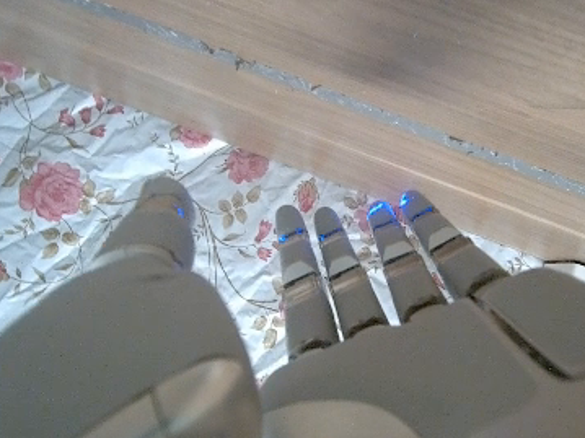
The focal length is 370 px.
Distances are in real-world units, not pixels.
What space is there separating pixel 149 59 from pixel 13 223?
1.185 ft

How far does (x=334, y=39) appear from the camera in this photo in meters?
0.210

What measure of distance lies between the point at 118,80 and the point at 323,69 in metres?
0.320

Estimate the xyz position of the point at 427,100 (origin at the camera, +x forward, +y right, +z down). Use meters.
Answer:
(0.224, 0.088, -0.070)

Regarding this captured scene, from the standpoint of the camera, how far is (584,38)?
0.432ft

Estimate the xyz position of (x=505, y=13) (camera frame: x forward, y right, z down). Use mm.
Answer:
(140, 88, -78)

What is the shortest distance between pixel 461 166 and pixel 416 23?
0.521ft

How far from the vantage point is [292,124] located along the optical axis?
37.0 centimetres

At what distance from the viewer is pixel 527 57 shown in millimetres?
155

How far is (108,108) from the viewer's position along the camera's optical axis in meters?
0.591

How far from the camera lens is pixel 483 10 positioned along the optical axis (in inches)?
5.67

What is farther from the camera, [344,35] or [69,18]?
[69,18]

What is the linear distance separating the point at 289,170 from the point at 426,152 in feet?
0.875

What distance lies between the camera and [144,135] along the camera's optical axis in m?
0.578

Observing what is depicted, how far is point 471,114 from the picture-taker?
0.710ft

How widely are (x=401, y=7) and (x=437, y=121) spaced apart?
97 mm

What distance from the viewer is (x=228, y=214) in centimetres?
53.6

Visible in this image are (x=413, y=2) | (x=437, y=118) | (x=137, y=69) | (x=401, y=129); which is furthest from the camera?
(x=137, y=69)

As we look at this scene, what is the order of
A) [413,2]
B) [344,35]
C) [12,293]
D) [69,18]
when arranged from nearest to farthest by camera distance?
[413,2] → [344,35] → [69,18] → [12,293]

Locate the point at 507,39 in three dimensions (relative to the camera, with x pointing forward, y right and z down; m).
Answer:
(0.151, 0.096, -0.074)

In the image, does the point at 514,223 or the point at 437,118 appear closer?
the point at 437,118

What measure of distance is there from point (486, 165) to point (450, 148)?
0.106 feet

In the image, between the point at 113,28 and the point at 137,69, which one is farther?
the point at 137,69
